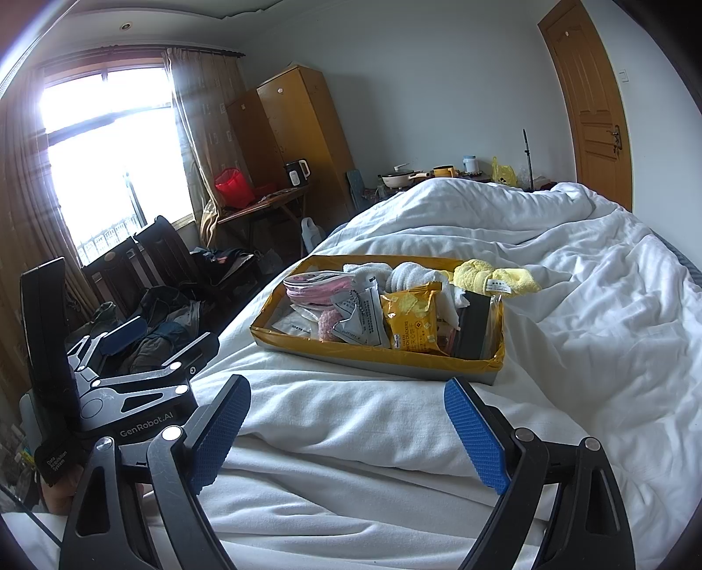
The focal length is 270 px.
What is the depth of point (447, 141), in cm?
209.7
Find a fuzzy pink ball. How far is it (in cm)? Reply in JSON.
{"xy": [327, 327], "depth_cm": 28.4}
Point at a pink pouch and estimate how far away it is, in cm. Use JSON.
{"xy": [316, 284], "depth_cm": 31.0}
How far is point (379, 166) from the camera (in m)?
2.48
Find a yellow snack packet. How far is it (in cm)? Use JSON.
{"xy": [410, 322], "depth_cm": 25.7}
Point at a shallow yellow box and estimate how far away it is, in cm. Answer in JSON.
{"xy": [373, 350], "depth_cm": 26.1}
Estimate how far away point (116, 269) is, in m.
1.17
